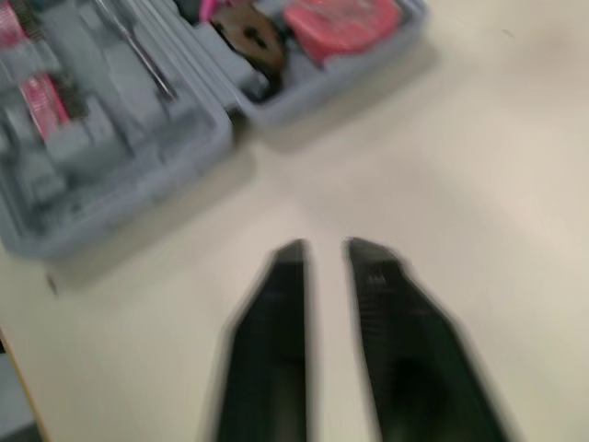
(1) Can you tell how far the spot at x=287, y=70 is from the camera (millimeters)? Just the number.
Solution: 200
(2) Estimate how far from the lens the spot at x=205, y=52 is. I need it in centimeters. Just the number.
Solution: 20.1
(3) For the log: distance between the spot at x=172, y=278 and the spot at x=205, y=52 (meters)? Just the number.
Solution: 0.127
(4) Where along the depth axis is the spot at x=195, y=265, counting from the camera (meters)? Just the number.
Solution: 0.169
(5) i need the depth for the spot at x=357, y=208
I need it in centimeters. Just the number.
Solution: 17.2
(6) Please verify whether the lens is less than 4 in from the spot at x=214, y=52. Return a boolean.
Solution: False
